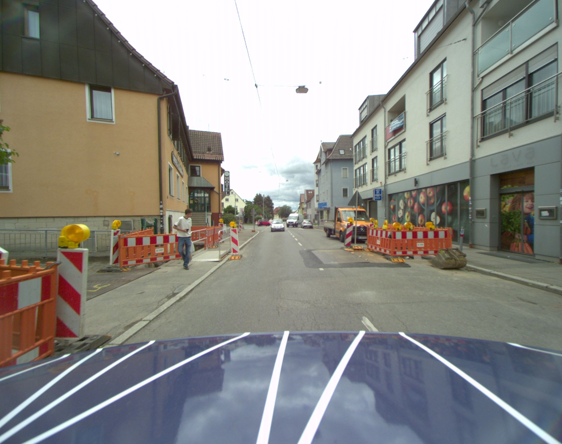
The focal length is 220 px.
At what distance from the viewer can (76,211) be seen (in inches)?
344

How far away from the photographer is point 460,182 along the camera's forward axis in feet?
33.4

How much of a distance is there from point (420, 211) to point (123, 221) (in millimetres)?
15611

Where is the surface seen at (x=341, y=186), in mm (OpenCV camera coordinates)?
(9518, -5549, 34540)

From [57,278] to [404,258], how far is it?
874 cm

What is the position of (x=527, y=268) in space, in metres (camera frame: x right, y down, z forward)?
(7.60, 1.42, 6.68)

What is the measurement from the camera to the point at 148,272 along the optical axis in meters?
8.35

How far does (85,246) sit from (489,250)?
52.6 feet

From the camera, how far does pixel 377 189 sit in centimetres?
1844

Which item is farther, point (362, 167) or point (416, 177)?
point (362, 167)

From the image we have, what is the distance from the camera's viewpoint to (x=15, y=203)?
818 cm

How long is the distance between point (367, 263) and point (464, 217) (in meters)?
6.20

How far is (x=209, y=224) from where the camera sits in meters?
20.6

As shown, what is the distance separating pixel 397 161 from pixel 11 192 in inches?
783

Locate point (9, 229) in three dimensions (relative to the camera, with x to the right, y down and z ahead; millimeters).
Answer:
(-9585, 274, 8247)

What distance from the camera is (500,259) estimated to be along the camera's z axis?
25.8 feet

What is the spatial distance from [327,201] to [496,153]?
95.2ft

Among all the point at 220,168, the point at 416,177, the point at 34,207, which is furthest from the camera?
the point at 220,168

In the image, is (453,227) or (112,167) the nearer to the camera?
(112,167)

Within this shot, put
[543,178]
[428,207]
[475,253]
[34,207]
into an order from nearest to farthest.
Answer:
[543,178] → [34,207] → [475,253] → [428,207]

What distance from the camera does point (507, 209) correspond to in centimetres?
846

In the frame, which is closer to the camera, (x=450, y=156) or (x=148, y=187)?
(x=148, y=187)

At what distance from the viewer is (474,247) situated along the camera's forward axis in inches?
374
